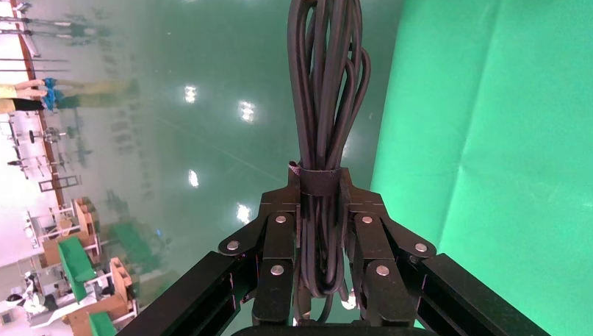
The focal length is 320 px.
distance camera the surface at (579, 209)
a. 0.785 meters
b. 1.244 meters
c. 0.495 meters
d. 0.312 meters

d.

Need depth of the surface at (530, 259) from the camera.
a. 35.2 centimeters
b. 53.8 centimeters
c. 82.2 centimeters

a.

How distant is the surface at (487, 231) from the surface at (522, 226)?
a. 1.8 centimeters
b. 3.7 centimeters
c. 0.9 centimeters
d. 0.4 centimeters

b.

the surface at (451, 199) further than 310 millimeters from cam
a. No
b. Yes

b.

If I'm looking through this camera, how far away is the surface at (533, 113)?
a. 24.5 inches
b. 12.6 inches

b.

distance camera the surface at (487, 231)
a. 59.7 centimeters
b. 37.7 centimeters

b.

